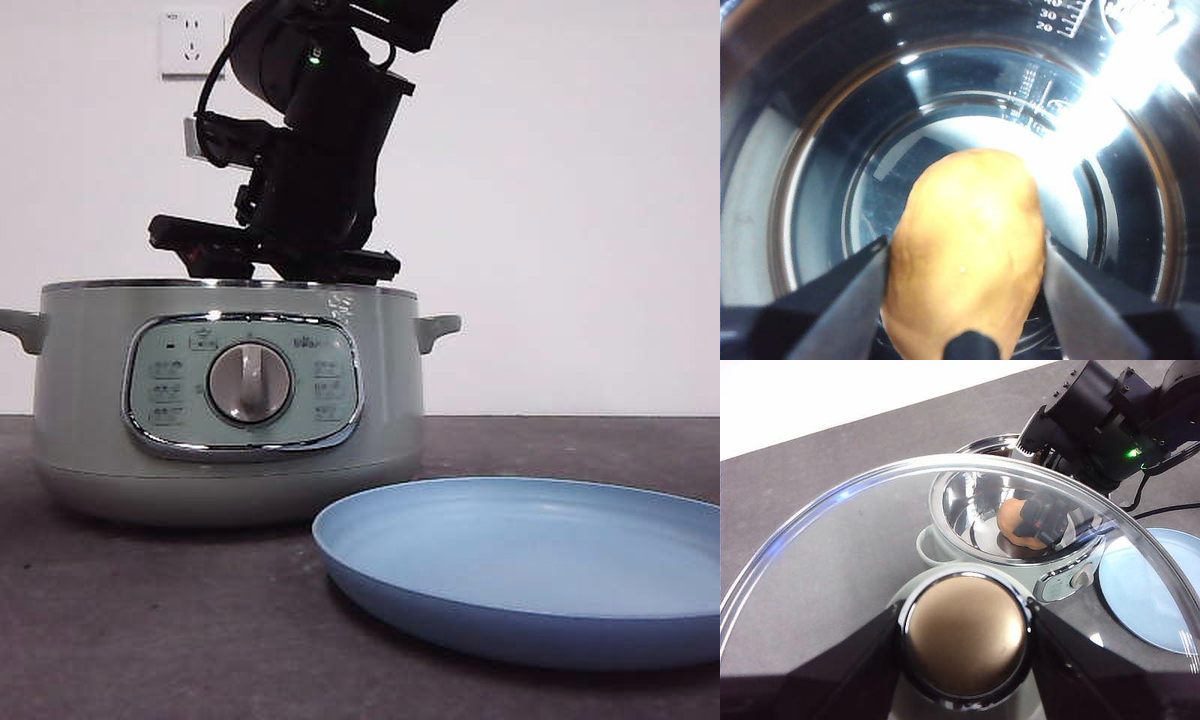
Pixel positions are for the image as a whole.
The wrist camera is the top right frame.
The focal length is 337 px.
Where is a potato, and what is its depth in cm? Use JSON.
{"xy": [964, 247], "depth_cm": 10.7}
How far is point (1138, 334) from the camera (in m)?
0.07
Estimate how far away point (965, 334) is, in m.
0.10
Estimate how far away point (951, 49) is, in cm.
15.7
